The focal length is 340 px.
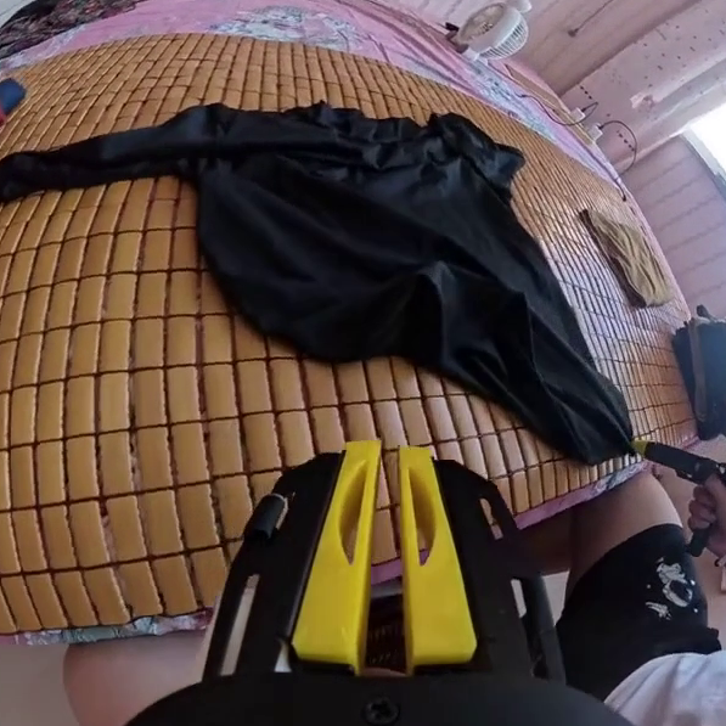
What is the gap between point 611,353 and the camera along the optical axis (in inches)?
16.65

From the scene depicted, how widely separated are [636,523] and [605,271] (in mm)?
441

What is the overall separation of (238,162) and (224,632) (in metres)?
0.35

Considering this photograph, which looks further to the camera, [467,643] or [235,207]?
[235,207]

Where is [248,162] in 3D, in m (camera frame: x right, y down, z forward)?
(-0.107, -0.191, 0.290)

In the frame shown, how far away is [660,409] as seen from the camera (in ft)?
1.47

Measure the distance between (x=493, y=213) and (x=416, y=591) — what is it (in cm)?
44.9

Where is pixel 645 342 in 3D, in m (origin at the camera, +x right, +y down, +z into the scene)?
(0.517, -0.068, 0.505)

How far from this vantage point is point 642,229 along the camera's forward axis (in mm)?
831

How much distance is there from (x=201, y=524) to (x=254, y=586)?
0.14 meters

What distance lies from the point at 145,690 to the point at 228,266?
29.1 centimetres

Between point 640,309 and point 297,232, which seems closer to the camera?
point 297,232

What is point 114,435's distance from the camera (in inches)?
6.84

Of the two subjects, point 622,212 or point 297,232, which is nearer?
point 297,232

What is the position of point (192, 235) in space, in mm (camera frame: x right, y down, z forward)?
(-132, -104, 246)

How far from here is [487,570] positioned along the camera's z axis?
0.06 metres

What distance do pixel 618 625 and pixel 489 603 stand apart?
0.36 meters

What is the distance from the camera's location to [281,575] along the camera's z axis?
0.07m

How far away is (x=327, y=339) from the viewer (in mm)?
248

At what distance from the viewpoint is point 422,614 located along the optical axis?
0.06m

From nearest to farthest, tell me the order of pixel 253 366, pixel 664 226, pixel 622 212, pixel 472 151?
pixel 253 366 → pixel 472 151 → pixel 622 212 → pixel 664 226

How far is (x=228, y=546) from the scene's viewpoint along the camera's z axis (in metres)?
0.17

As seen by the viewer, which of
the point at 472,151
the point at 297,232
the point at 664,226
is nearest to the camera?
the point at 297,232
